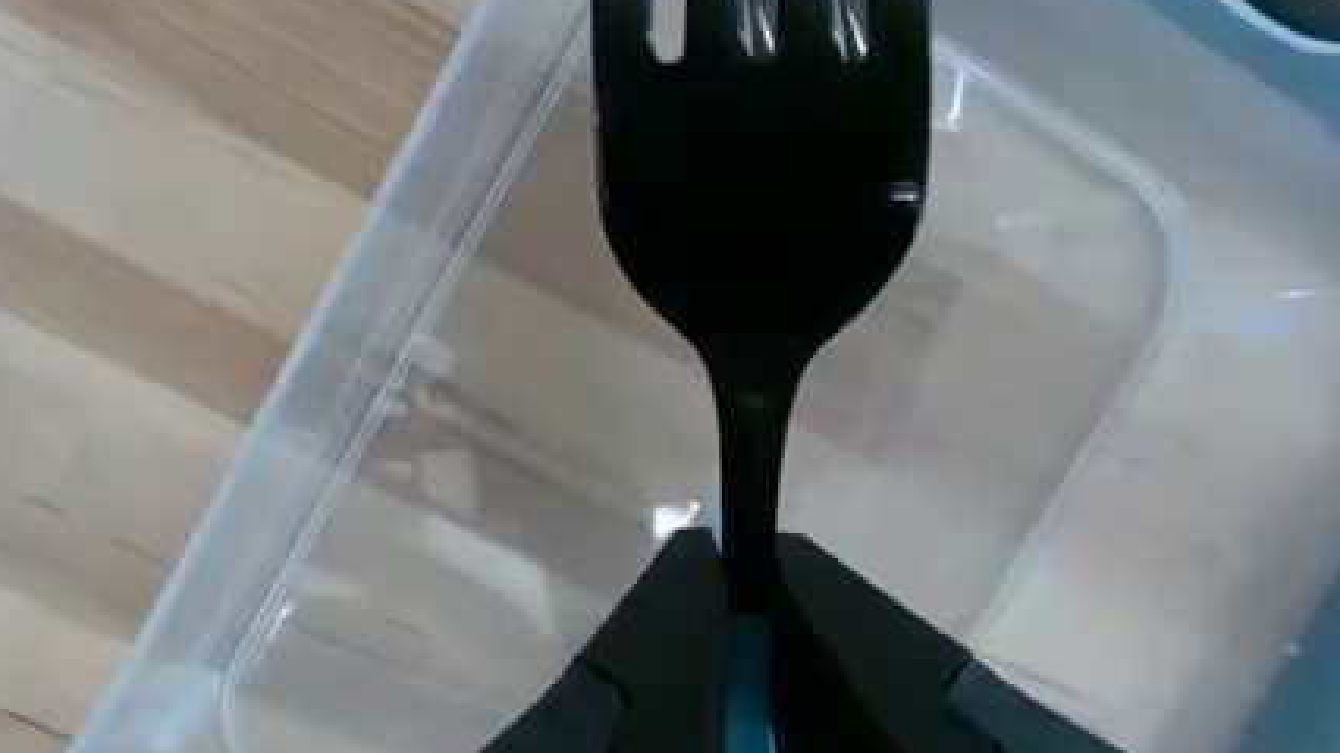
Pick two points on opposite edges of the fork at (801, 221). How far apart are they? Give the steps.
True size ~ 2.9 cm
Endpoints: (604, 221), (917, 221)
Apparent size = 917 - 604 = 313 px
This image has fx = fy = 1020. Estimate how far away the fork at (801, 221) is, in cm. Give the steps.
Distance = focal length * true size / apparent size = 1020 * 2.9 / 313 = 9.5 cm
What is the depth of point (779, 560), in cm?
9.6
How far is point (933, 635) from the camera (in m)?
0.080
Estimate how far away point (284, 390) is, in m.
0.175
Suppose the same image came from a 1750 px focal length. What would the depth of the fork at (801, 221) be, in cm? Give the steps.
Distance = focal length * true size / apparent size = 1750 * 2.9 / 313 = 16.2 cm
